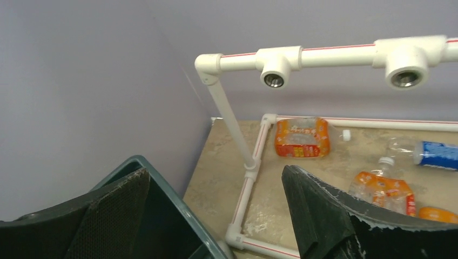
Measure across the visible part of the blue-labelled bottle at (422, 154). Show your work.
True span ≈ 5.3 cm
Opposite edges: (421, 165), (424, 141)
Span in pixels = √((424 − 421)² + (165 − 141)²) = 24 px
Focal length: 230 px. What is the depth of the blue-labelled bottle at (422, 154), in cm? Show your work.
Distance from the camera = focal length × true span ÷ span in pixels = 230 × 5.3 ÷ 24 = 50.8 cm
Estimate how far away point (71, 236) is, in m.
0.07
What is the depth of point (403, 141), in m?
0.55
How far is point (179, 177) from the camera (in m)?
0.73
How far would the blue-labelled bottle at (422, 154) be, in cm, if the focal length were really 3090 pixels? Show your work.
Distance from the camera = focal length × true span ÷ span in pixels = 3090 × 5.3 ÷ 24 = 682.4 cm
